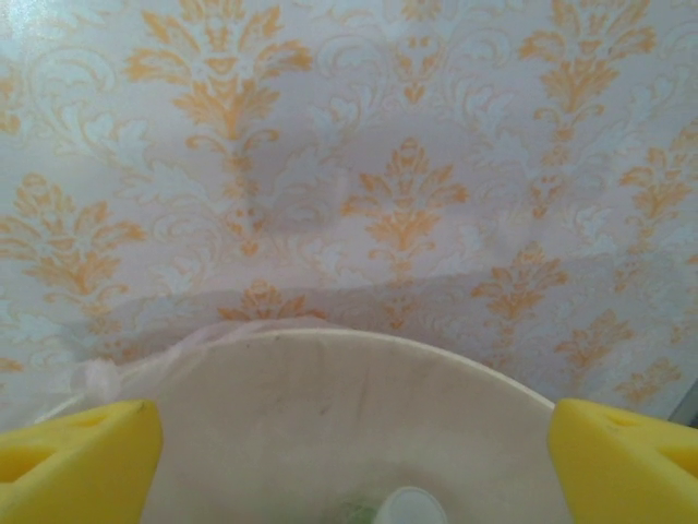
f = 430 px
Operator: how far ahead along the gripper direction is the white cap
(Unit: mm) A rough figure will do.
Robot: approx. 74 mm
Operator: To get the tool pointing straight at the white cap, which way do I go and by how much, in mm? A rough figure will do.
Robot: right 29 mm and down 139 mm
